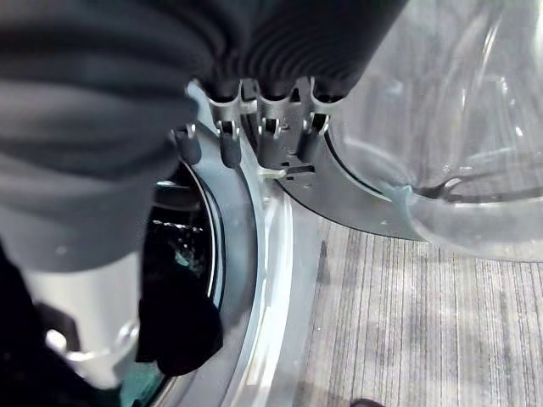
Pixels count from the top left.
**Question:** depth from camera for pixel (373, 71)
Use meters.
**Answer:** About 0.197 meters

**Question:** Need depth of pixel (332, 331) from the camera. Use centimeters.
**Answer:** About 48.1 centimeters

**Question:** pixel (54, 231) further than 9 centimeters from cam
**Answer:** No

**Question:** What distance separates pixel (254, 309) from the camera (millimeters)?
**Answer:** About 278 millimeters

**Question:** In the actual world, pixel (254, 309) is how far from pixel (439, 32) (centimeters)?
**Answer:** About 27.3 centimeters

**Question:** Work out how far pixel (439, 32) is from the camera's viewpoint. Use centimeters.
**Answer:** About 17.5 centimeters

